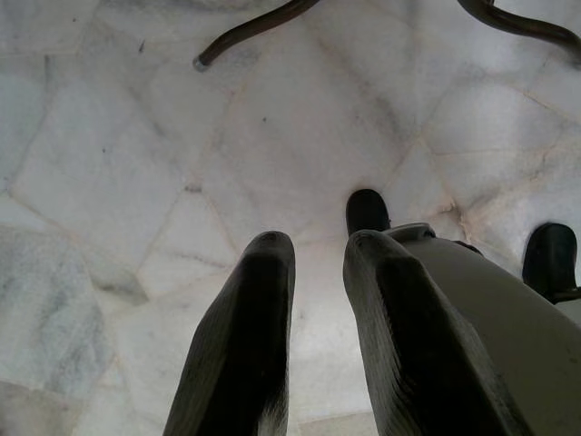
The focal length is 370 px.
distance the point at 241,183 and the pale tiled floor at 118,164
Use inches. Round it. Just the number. 10
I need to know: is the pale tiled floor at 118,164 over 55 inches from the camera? No
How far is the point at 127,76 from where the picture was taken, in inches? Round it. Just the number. 28
